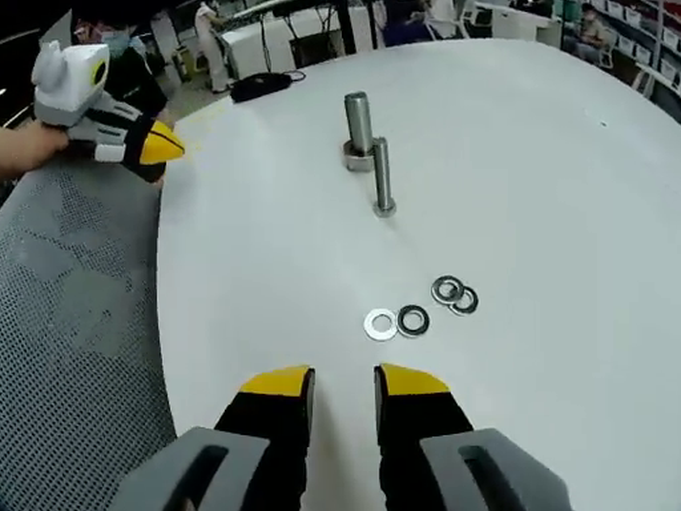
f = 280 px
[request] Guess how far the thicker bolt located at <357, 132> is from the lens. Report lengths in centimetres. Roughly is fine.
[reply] Maybe 21 centimetres.
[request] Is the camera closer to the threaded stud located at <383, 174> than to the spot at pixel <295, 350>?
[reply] nope
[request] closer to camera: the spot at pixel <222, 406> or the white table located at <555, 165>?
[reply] That's the spot at pixel <222, 406>.
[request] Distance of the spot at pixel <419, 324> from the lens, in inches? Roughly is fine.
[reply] It's 6 inches away.
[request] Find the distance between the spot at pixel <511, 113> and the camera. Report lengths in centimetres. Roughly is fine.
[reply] It's about 27 centimetres away.
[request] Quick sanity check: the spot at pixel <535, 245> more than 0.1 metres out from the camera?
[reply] yep
